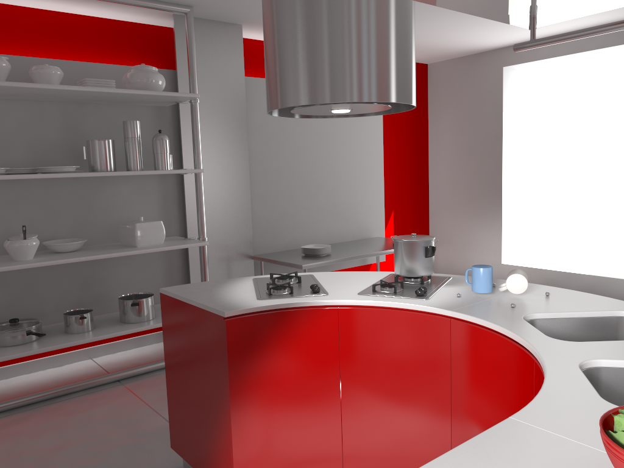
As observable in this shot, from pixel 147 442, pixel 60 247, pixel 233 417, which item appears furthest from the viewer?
pixel 60 247

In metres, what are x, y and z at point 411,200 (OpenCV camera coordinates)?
(1.19, -0.40, 6.44)

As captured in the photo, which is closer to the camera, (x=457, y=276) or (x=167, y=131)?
(x=457, y=276)

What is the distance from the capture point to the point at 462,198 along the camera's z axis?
20.5ft

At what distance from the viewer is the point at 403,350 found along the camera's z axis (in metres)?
2.10

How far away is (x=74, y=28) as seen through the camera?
3.98m

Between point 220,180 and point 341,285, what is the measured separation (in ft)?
7.41

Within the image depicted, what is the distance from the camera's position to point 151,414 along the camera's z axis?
126 inches

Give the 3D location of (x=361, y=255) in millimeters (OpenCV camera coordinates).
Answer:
(408, 180, 4498)

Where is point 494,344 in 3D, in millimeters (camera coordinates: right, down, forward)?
(600, 364, 1776)

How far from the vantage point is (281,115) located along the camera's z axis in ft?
8.28

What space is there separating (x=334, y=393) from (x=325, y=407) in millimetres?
72

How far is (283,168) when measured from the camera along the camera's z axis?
487 cm

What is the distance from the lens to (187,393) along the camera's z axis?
7.82ft

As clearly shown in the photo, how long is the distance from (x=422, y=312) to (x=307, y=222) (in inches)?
122

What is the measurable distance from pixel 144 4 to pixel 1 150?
135 centimetres

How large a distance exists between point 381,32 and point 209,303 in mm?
1253

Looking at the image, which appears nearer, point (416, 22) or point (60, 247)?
point (60, 247)

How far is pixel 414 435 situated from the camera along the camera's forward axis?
6.95 feet

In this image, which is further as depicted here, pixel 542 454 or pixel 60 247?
pixel 60 247

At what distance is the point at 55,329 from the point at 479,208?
176 inches

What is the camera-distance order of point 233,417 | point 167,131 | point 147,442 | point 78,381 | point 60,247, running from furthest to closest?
point 167,131 → point 78,381 → point 60,247 → point 147,442 → point 233,417

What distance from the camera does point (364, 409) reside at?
220 centimetres
